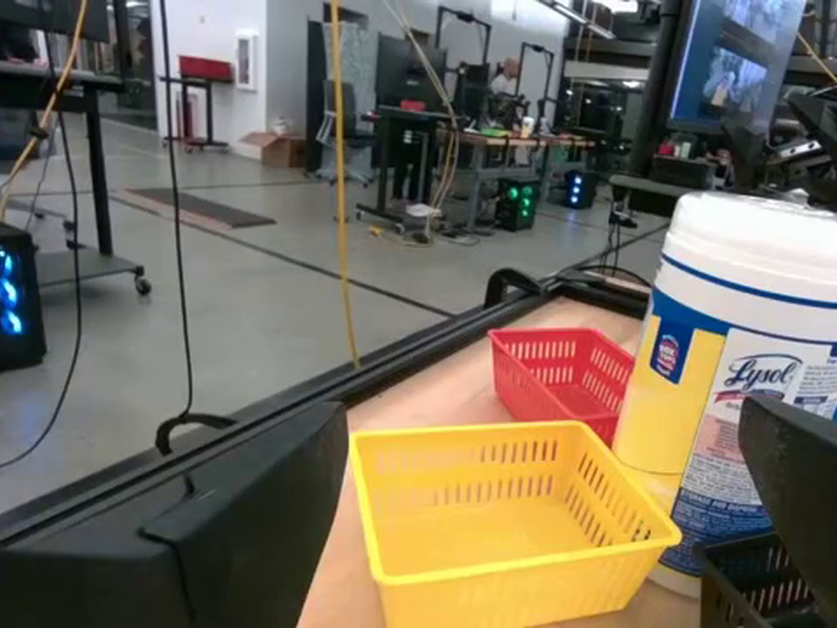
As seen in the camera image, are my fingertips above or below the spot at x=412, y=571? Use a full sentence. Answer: In the camera image, the fingertips are above the spot at x=412, y=571.
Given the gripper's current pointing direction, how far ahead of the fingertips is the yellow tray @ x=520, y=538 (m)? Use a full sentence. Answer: In the pointing direction, the distance still to close between the jaws and the yellow tray @ x=520, y=538 is 0.176 meters.
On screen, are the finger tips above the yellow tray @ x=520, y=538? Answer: Yes.
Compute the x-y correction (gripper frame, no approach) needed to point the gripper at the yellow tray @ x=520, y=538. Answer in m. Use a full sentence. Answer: Aligning the claw with the yellow tray @ x=520, y=538 in gripper coordinates takes 0.009 meters to the right and 0.182 meters down.
